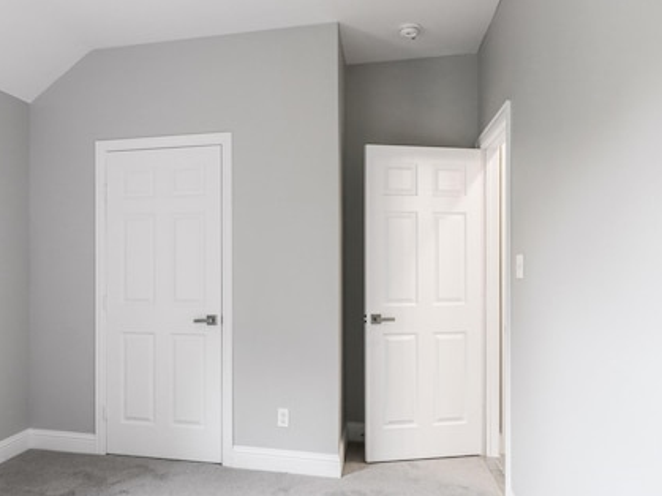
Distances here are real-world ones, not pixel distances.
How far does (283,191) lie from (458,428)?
1.97 metres

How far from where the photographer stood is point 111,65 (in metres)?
3.45

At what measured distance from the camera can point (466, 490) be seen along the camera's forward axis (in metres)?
2.97

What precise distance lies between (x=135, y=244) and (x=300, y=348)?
1.34m

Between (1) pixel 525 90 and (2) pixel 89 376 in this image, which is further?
(2) pixel 89 376

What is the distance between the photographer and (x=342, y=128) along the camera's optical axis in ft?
11.5

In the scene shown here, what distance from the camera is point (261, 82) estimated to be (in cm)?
332

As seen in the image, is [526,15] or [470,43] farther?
[470,43]

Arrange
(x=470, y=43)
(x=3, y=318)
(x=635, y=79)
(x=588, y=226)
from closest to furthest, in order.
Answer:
(x=635, y=79) < (x=588, y=226) < (x=3, y=318) < (x=470, y=43)

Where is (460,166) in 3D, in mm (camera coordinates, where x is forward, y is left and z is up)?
(3622, -842, 534)

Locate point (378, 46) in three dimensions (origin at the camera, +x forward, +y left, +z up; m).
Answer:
(3.73, -0.31, 1.39)

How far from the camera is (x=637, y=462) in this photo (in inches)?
56.5

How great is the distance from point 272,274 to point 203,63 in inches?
57.5

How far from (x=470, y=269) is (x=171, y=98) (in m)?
2.30

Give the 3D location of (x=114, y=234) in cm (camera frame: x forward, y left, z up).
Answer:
(339, 150, 9)

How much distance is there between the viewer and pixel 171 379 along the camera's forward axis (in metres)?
3.31

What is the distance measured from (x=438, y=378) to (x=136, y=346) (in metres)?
2.06

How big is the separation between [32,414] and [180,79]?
2577mm

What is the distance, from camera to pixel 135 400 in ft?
10.9

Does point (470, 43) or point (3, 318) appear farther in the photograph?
point (470, 43)

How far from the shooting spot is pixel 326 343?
317cm

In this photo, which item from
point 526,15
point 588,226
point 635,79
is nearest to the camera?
point 635,79

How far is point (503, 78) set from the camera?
3.12 m
